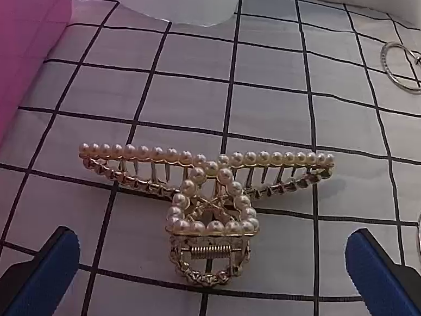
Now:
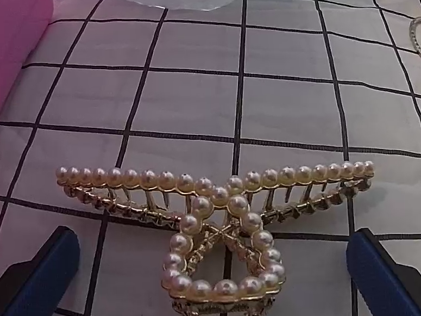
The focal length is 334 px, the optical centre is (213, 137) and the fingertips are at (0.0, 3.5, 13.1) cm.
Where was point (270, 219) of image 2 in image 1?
[248, 195]
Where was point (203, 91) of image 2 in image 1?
[198, 93]
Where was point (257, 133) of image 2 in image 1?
[242, 130]
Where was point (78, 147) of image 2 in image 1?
[92, 132]
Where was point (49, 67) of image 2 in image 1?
[67, 64]
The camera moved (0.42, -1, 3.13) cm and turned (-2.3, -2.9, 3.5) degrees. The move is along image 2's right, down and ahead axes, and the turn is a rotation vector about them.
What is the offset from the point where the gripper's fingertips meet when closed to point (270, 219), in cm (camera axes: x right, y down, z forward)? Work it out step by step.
Same point in image 1: (248, 195)
Lens distortion: small
With the camera's turn undone = (248, 195) rotated by (2.3, 2.9, -3.5) degrees = (268, 179)
Disparity in y = 179 - 219 = -40 px
Pixels from centre = 179 - 137 = 42 px
Depth = (focal length * move down - pixels from centre * move ahead) / disparity = (334 * (-1) - 42 * 3.13) / (-40) = (-334 - 131.46) / (-40) = -465.46 / (-40) = 11.6 cm
Right of the camera = (x - centre x) * depth / focal length = (270 - 213) * 11.6 / 334 = 2.0 cm
Down from the camera = (y - centre y) * depth / focal length = (219 - 137) * 11.6 / 334 = 2.8 cm
From the fingertips = (right, down, depth) - fingertips = (2.0, 2.8, 11.6) - (0.0, 3.5, 13.1) = (2.0, -0.7, -1.5) cm
Between the fingers? maybe
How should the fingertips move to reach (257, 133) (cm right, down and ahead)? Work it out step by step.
Same point in image 1: (242, 130)
Lens distortion: small
With the camera's turn undone = (242, 130) rotated by (2.3, 2.9, -3.5) degrees = (258, 114)
Disparity in y = 114 - 133 = -19 px
Pixels from centre = 114 - 137 = -23 px
Depth = (focal length * move down - pixels from centre * move ahead) / disparity = (334 * (-1) - (-23) * 3.13) / (-19) = (-334 - (-71.99)) / (-19) = -262.01 / (-19) = 13.8 cm
Right of the camera = (x - centre x) * depth / focal length = (257 - 213) * 13.8 / 334 = 1.8 cm
Down from the camera = (y - centre y) * depth / focal length = (133 - 137) * 13.8 / 334 = -0.2 cm
From the fingertips = (right, down, depth) - fingertips = (1.8, -0.2, 13.8) - (0.0, 3.5, 13.1) = (1.8, -3.7, 0.7) cm
Between the fingers? no
